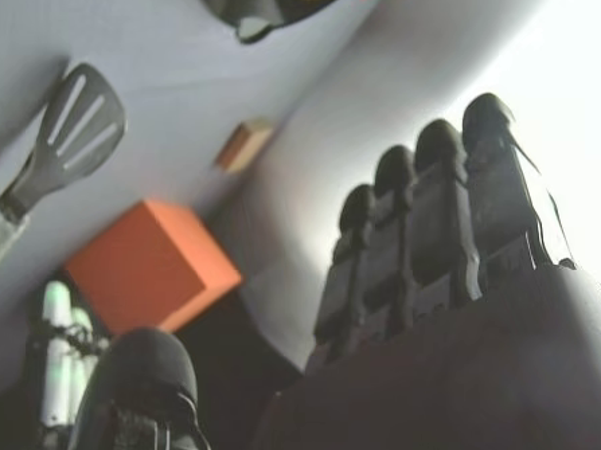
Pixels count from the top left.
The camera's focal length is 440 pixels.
Between pixel <597, 153> and pixel <163, 55>, which is further from where the shot was taken? Answer: pixel <597, 153>
Between pixel <284, 36> and pixel <226, 230>, which is further from where the shot was taken? Answer: pixel <226, 230>
Between pixel <183, 245> and pixel <300, 273>, which is further from where the shot was taken? Answer: pixel <300, 273>
